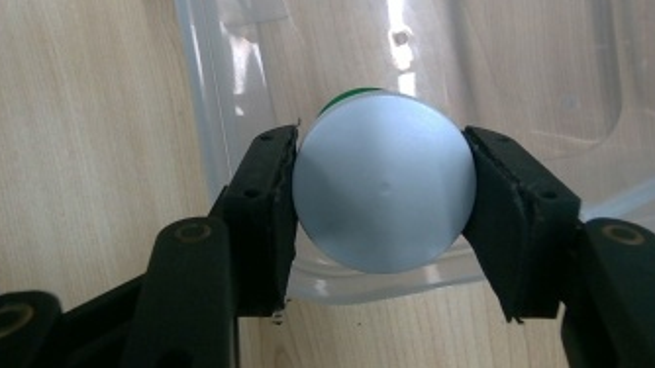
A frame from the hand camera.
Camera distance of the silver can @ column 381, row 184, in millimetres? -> 90 mm
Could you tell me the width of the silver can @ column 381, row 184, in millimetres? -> 39 mm
